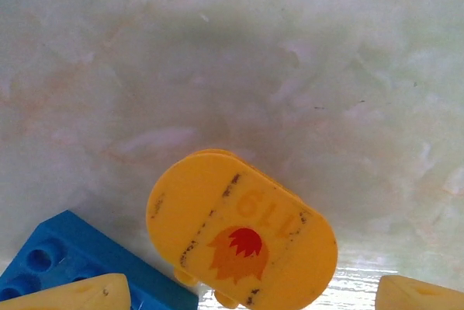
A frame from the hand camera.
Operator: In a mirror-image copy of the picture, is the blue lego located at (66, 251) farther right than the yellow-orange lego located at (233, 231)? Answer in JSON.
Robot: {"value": "yes"}
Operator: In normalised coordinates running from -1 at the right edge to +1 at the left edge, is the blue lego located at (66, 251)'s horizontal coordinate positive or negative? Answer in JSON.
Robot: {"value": "positive"}
